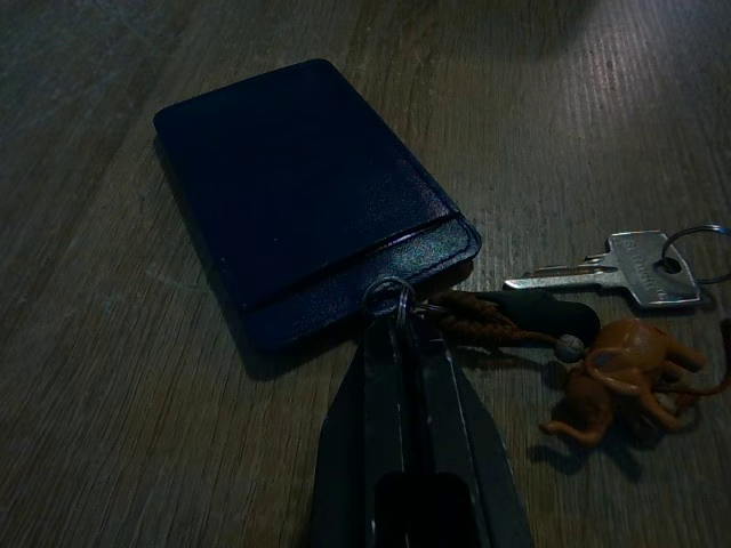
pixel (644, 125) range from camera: 6.3 in.
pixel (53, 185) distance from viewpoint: 6.3 in.
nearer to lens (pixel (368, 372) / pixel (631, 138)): Pixel (368, 372).
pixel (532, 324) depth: 4.5 in.
